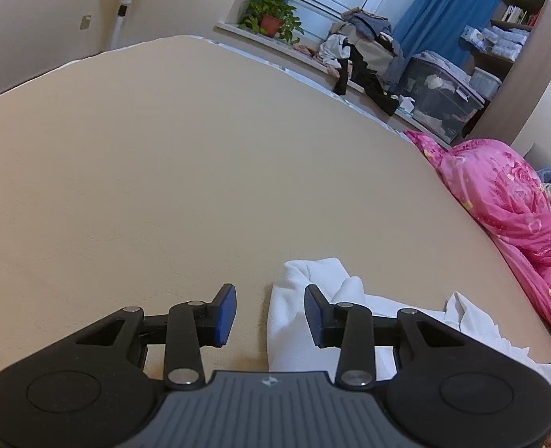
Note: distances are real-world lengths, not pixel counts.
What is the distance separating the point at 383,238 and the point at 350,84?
4.741ft

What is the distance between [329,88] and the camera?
159.0cm

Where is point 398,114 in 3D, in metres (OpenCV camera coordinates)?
(0.779, -0.684, 1.661)

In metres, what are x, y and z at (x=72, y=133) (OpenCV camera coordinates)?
(-0.256, -0.114, 0.297)

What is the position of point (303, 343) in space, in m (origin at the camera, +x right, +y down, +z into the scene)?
(0.021, 0.088, 0.206)

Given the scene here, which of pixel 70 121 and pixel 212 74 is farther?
pixel 212 74

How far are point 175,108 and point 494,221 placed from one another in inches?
39.83

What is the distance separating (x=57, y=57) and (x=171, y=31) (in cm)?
69.7

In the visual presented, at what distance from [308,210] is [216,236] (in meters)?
0.154

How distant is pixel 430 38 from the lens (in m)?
1.794

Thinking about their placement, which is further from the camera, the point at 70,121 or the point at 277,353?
the point at 70,121

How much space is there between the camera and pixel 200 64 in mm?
685

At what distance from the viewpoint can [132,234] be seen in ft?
0.808

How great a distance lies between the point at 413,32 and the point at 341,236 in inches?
88.83

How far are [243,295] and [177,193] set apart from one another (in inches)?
5.29

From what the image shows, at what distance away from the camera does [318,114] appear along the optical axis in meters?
0.780

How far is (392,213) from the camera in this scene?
533 mm

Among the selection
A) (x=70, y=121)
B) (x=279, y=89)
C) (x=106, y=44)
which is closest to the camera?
(x=70, y=121)

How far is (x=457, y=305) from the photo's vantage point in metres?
0.380

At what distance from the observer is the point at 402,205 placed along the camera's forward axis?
58.8 centimetres

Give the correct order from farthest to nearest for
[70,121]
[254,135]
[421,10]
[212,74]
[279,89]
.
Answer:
[421,10], [279,89], [212,74], [254,135], [70,121]

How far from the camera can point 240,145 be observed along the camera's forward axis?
0.448m

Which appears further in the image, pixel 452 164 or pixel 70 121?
pixel 452 164
